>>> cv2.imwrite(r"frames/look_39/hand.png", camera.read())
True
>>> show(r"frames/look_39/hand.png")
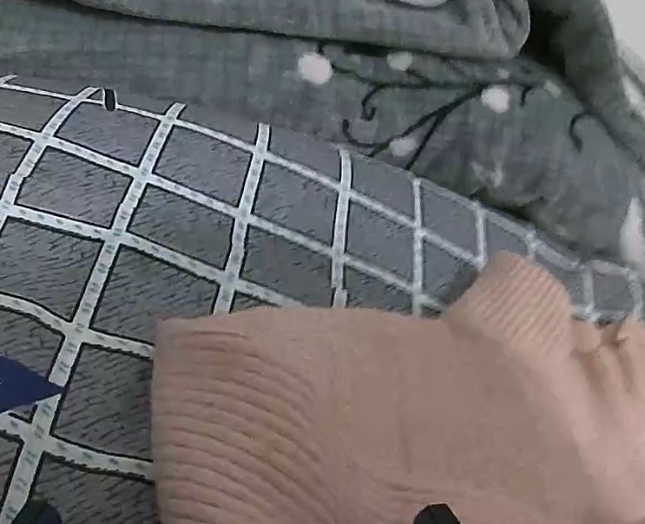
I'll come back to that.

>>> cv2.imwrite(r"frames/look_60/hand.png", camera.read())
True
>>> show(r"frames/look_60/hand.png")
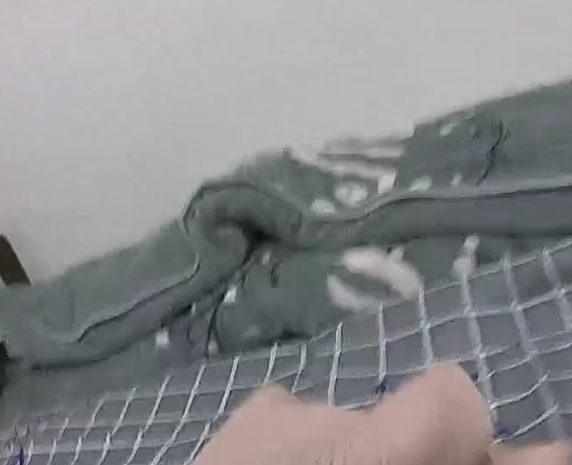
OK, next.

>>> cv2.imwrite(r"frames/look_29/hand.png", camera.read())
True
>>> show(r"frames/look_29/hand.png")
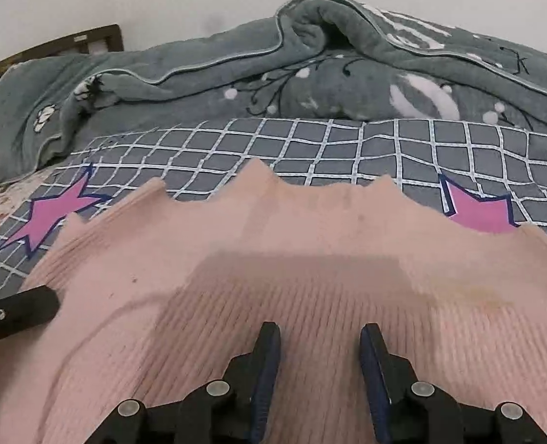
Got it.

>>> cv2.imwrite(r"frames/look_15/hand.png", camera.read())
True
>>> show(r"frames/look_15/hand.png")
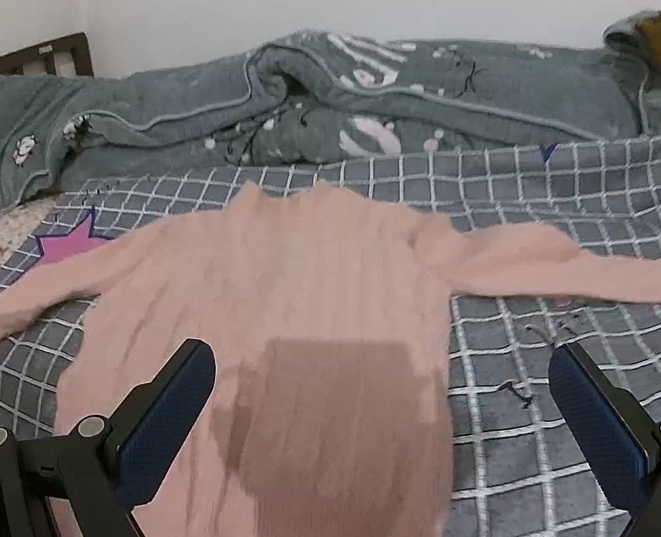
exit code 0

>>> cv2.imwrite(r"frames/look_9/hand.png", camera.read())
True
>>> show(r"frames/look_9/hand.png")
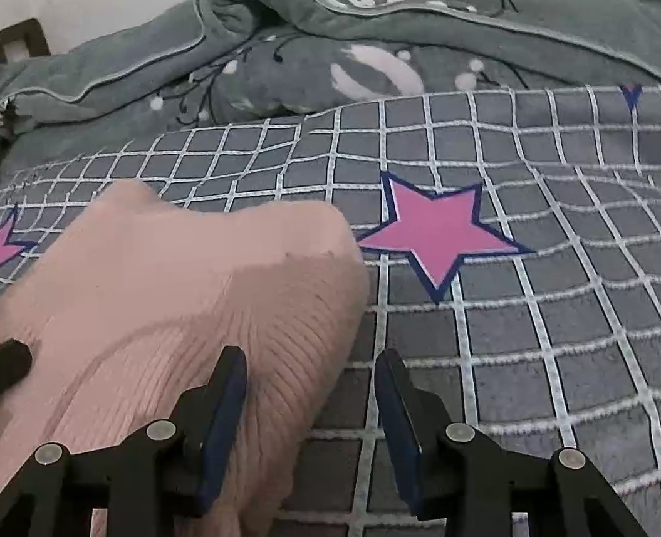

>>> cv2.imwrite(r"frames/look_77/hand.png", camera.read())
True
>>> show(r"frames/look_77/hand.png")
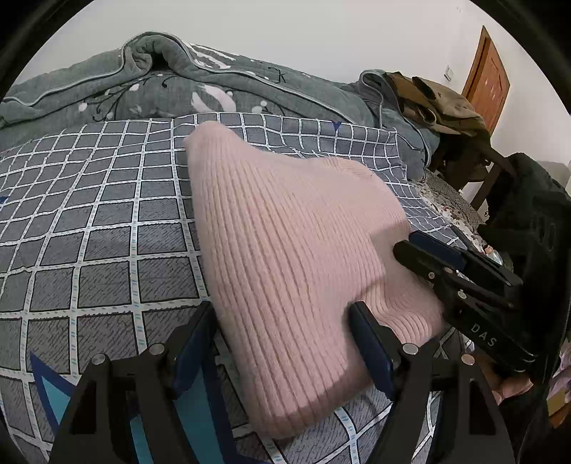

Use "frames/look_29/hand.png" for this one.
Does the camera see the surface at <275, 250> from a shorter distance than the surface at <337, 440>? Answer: No
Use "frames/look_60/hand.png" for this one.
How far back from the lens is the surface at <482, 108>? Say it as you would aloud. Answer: Seventy-one centimetres
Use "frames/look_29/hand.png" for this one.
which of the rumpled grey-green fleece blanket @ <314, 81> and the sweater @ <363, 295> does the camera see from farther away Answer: The rumpled grey-green fleece blanket
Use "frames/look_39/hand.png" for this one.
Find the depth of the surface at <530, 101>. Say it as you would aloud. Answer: Thirty-one centimetres
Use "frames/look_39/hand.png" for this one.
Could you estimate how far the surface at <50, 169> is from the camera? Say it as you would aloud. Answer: Eighteen centimetres
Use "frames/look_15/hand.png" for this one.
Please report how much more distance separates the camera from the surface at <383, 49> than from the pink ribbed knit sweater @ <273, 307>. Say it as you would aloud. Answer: Thirty centimetres
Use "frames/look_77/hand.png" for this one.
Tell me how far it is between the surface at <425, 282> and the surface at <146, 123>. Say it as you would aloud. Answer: Forty-four centimetres
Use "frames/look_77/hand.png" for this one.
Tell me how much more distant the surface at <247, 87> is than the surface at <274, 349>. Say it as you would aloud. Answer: Twenty-seven centimetres
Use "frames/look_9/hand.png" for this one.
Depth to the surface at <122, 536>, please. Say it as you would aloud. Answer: Four centimetres
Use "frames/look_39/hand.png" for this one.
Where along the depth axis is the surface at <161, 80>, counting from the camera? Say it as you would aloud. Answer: Twenty-six centimetres
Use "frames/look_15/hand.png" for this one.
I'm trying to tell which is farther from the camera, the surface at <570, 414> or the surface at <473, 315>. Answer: The surface at <473, 315>
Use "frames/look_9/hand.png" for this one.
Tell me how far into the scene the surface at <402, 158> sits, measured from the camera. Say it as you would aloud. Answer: Thirty-two centimetres
